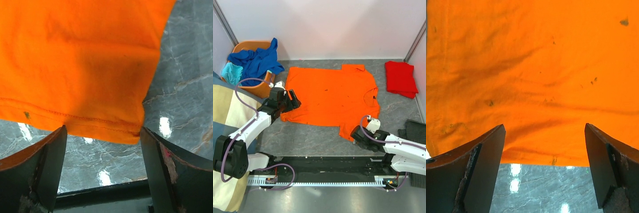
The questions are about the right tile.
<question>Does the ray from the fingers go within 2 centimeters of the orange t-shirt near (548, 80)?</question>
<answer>no</answer>
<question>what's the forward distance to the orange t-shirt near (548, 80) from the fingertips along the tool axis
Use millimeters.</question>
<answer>106</answer>
